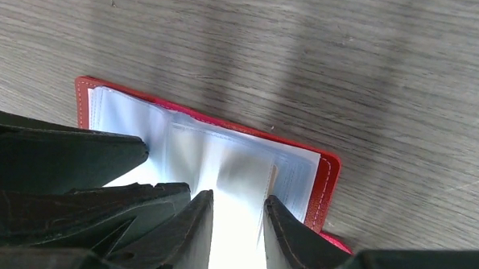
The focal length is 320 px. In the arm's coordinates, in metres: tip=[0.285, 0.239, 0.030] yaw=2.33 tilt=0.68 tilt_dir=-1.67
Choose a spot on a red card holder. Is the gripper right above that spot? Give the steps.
Red card holder: at (328, 170)
Going straight down, the gripper lands at: (247, 190)
Gap right in the picture: about 0.038 m
Gap up in the picture: about 0.018 m
Picture right, in the arm's axes = (cos(yaw), sin(yaw)) = (cos(2.33), sin(2.33)) = (-0.688, 0.725)
Picture up, in the arm's axes = (-sin(yaw), cos(yaw)) = (-0.725, -0.688)
Move = gap right * picture right + gap up * picture up = 0.038 * (-0.688, 0.725) + 0.018 * (-0.725, -0.688) = (-0.039, 0.015) m
Target = tip + move = (0.285, 0.239) + (-0.039, 0.015) = (0.246, 0.254) m
Distance to move = sqrt((-0.039)^2 + 0.015^2) = 0.042 m
Lined up (within 0.02 m)? 0.042 >= 0.02, so no
